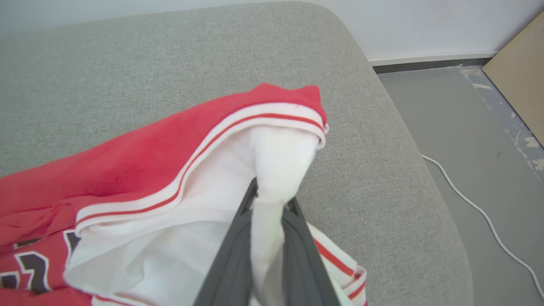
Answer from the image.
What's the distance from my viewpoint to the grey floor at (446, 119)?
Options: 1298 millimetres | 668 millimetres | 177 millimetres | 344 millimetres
668 millimetres
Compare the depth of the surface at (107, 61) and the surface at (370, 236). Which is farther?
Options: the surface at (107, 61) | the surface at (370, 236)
the surface at (107, 61)
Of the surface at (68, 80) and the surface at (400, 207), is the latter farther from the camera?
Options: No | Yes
No
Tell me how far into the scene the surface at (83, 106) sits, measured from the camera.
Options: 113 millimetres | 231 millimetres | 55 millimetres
231 millimetres
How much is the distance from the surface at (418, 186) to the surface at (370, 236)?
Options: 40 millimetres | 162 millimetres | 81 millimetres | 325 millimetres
81 millimetres
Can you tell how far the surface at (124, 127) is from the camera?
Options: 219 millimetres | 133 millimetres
219 millimetres
